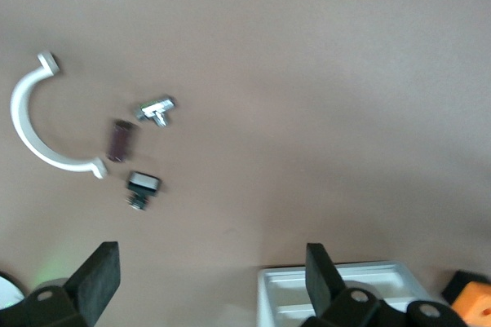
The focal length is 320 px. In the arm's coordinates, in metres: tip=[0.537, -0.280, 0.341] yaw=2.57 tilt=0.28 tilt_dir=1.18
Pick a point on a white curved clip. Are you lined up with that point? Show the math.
White curved clip: at (24, 125)
Spot straight below the gripper: (213, 102)
Error right in the image ≈ -0.290 m
Error up in the image ≈ -0.022 m
Image right, in the arm's axes = (cos(yaw), sin(yaw)) = (cos(2.57), sin(2.57)) = (-0.841, 0.541)
Image up, in the arm's axes = (-sin(yaw), cos(yaw)) = (-0.541, -0.841)
Move = error right × image right + error up × image up = -0.290 × (-0.841, 0.541) + (-0.022) × (-0.541, -0.841) = (0.256, -0.138) m
Goal = tip + move = (0.537, -0.280) + (0.256, -0.138) = (0.793, -0.418) m
Distance to move = √(0.256² + (-0.138)²) = 0.291 m
Lined up (within 0.02 m)? 0.291 ≥ 0.02, so no
